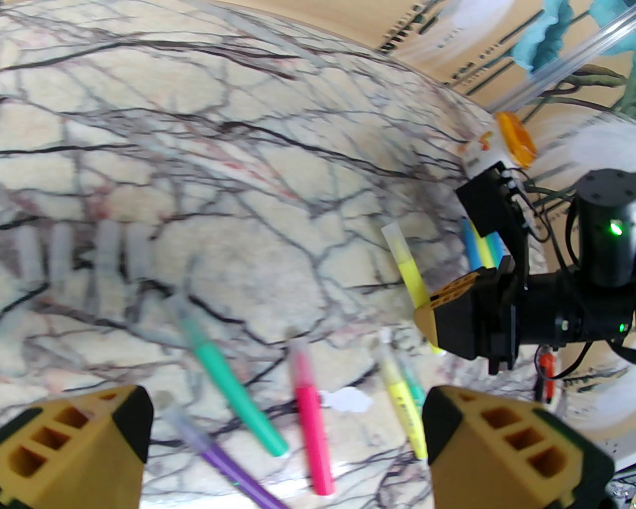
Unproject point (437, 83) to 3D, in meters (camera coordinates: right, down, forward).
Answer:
(0.284, -0.306, 0.528)

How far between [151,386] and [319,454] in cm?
12.4

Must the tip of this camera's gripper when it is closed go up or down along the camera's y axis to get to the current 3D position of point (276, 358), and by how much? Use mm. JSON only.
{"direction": "down", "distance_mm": 33}

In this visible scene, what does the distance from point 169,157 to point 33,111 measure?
0.131 meters

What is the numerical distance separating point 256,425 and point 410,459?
17.0 centimetres

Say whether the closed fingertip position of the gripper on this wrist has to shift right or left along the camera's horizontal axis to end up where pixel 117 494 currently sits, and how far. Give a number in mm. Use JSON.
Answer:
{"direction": "left", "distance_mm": 40}

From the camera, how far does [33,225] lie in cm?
16.8

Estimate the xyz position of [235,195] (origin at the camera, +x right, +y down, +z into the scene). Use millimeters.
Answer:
(-40, -37, 248)

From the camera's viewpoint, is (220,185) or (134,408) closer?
(134,408)

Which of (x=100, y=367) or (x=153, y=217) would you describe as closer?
(x=100, y=367)

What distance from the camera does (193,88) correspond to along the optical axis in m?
0.261

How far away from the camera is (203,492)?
16.5 centimetres

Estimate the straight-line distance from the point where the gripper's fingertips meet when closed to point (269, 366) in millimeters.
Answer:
132

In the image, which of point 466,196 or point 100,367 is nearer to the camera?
point 100,367

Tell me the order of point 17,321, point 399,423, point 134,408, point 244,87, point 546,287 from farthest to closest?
point 244,87
point 399,423
point 546,287
point 17,321
point 134,408

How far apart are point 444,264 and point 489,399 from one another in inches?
11.80

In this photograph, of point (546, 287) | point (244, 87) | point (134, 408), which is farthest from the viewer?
point (244, 87)

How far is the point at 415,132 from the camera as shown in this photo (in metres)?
0.407

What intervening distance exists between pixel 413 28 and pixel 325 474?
1.984 feet

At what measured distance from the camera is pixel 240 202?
248mm

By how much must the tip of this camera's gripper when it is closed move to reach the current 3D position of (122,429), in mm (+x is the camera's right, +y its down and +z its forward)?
(-40, 5, -21)

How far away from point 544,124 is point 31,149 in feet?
3.018

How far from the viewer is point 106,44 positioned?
9.11 inches

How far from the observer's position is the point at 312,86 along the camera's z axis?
1.100ft

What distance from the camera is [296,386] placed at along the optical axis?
220mm

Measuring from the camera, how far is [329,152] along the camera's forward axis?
1.018ft

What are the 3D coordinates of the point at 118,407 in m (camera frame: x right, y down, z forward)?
(-0.045, 0.044, 0.071)
